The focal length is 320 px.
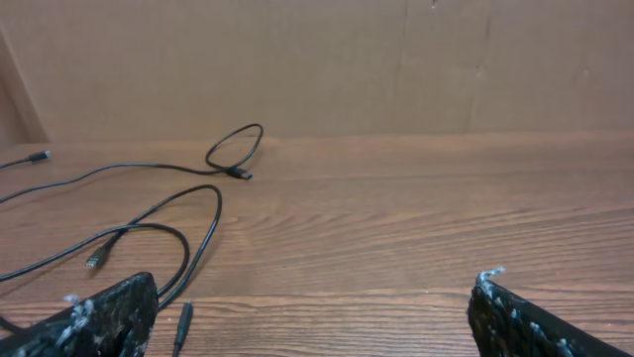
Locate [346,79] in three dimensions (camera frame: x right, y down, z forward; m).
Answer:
(0.051, -0.178, 0.577)

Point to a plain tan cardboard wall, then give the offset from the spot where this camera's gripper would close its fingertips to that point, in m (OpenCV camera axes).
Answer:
(396, 59), offset (0.139, -0.243, 0.466)

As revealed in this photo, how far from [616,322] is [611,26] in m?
0.529

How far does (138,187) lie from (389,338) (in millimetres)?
401

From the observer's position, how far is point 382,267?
0.326 m

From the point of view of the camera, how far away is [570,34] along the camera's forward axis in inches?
21.46

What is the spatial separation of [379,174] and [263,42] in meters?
0.297

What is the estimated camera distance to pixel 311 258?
13.35 inches

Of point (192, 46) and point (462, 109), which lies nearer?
point (192, 46)

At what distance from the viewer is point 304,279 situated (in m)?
0.314

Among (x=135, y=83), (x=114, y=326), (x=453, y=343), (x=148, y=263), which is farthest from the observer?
(x=135, y=83)

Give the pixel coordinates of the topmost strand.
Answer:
(240, 175)

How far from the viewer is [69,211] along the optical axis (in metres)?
0.421

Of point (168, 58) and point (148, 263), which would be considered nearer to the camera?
point (148, 263)

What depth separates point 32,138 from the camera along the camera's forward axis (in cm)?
62.2

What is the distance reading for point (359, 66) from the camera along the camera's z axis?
566mm

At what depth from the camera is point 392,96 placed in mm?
593

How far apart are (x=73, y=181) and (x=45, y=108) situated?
0.219m

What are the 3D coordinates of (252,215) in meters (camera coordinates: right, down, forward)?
(-0.083, 0.046, 0.406)
